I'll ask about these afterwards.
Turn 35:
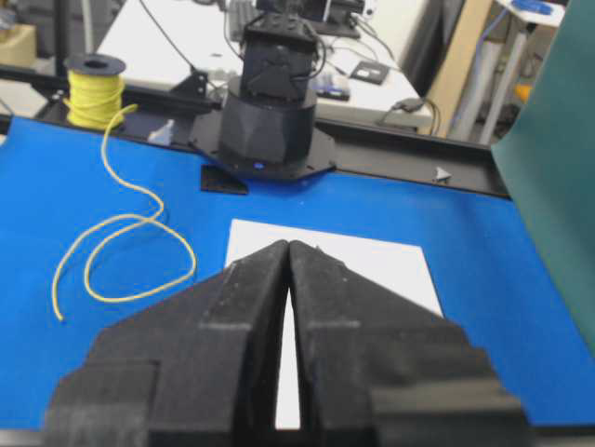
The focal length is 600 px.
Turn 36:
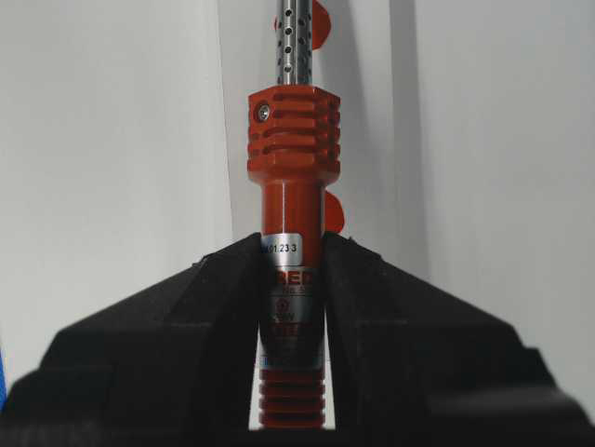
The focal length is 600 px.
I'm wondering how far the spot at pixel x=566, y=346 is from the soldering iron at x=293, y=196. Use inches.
5 inches

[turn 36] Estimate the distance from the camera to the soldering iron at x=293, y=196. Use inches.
6 inches

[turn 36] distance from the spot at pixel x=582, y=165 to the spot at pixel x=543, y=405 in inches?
7 inches

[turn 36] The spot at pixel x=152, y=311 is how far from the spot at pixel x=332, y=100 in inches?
3 inches

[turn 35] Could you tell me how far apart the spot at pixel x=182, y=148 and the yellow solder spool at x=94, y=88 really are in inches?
5 inches

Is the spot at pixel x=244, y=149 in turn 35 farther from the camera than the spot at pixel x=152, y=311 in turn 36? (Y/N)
Y

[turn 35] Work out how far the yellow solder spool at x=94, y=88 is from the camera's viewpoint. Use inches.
31 inches

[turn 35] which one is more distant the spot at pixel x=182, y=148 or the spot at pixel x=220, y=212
the spot at pixel x=182, y=148

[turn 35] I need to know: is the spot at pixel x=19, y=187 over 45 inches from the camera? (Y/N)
N

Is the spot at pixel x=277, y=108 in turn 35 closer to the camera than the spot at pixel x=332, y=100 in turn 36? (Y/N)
N

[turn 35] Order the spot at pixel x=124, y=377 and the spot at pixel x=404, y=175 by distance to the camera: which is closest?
the spot at pixel x=124, y=377

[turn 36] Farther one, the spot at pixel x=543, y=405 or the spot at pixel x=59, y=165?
the spot at pixel x=59, y=165

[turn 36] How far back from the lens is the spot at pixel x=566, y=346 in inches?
9 inches

